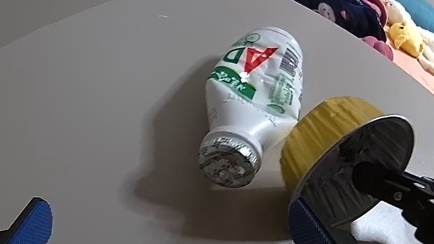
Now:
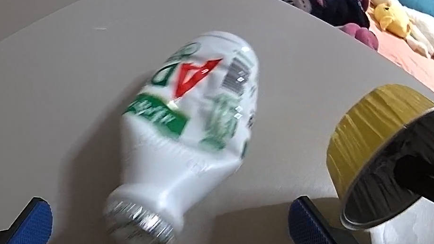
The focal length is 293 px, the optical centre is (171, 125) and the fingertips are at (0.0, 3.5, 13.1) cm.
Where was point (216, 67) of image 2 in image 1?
[274, 53]
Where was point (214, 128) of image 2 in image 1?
[276, 98]
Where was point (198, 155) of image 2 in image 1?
[268, 113]
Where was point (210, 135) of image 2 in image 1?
[273, 102]
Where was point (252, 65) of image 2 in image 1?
[299, 56]
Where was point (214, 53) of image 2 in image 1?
[271, 43]
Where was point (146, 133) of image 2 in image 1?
[230, 93]
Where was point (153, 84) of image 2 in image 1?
[226, 61]
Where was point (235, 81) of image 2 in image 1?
[288, 65]
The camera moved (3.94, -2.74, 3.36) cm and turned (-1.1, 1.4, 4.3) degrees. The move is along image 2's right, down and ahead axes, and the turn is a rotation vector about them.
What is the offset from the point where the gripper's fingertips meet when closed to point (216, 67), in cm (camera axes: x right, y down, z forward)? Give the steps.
In image 1: (274, 53)
Lens distortion: too large to triangulate
Depth ≈ 16.4 cm
Right of the camera = (x − centre x) × depth / focal length = (216 − 171) × 16.4 / 293 = 2.5 cm
Down from the camera = (y − centre y) × depth / focal length = (67 − 125) × 16.4 / 293 = -3.2 cm
Offset = (right, down, depth) − fingertips = (2.5, -3.2, 16.4) − (0.0, 3.5, 13.1) = (2.5, -6.7, 3.3) cm
Is that point where the fingertips would close? no
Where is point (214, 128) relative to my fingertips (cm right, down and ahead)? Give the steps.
In image 1: (276, 98)
Lens distortion: too large to triangulate
Depth ≈ 14.3 cm
Right of the camera = (x − centre x) × depth / focal length = (214 − 171) × 14.3 / 293 = 2.1 cm
Down from the camera = (y − centre y) × depth / focal length = (128 − 125) × 14.3 / 293 = 0.1 cm
Offset = (right, down, depth) − fingertips = (2.1, 0.1, 14.3) − (0.0, 3.5, 13.1) = (2.1, -3.4, 1.2) cm
Is that point where the fingertips would close? no
